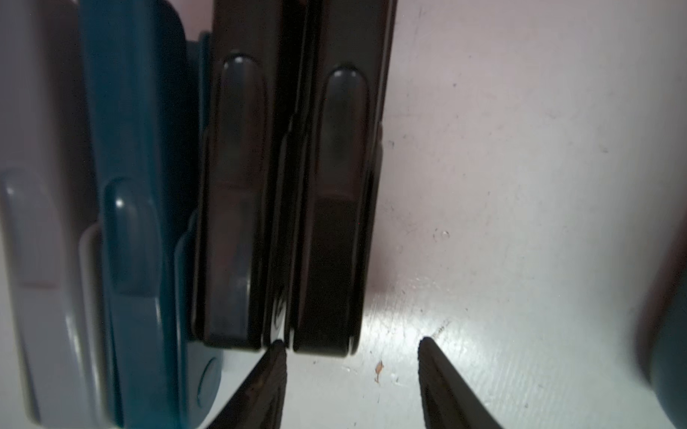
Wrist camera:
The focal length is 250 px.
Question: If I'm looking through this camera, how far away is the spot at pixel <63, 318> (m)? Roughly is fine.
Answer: 0.08

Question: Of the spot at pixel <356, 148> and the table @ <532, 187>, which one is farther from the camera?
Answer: table @ <532, 187>

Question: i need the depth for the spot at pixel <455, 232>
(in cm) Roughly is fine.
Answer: 11

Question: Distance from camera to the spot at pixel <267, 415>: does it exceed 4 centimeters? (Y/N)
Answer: Y.

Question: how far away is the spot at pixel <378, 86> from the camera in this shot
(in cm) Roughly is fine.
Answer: 7

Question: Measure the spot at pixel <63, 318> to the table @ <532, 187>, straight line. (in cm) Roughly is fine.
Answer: 18

